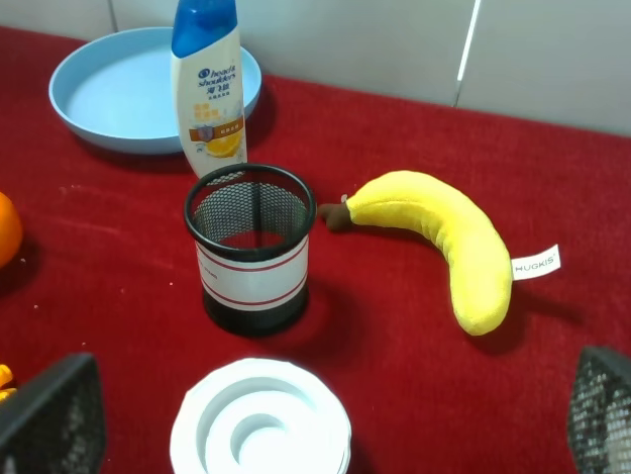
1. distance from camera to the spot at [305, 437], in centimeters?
Roughly 36.7 cm.
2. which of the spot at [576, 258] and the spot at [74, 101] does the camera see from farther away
The spot at [74, 101].
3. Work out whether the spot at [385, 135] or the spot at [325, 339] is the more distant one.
The spot at [385, 135].
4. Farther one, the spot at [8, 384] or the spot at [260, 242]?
The spot at [260, 242].
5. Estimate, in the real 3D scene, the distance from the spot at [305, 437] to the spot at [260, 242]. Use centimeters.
Roughly 17.0 cm.
